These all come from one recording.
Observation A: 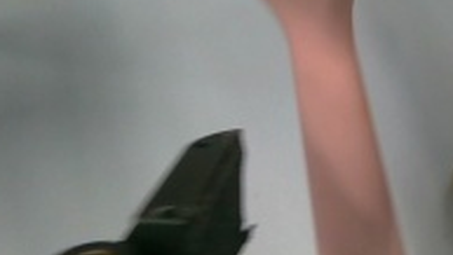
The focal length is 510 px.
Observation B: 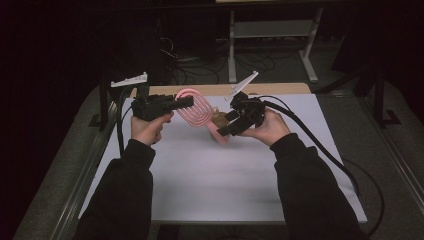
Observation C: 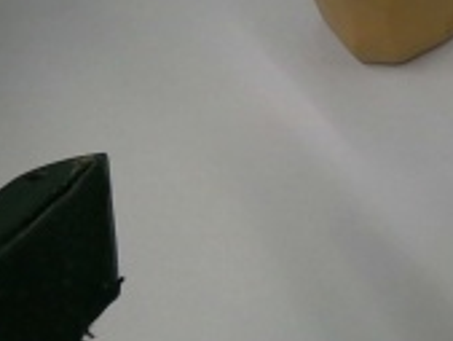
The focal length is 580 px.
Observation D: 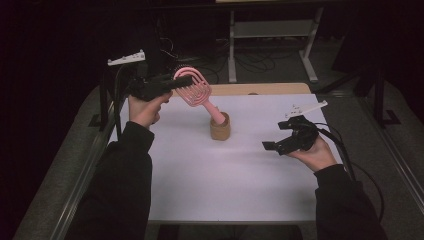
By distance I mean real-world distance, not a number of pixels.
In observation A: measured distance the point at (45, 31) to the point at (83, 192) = 124 millimetres
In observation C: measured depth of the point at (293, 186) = 257 millimetres
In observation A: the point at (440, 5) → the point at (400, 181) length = 125 millimetres
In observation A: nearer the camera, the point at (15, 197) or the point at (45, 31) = The point at (15, 197)
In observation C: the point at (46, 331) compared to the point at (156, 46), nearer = The point at (46, 331)
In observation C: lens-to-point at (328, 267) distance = 233 millimetres
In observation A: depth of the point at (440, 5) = 314 millimetres
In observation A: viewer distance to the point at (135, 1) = 366 millimetres
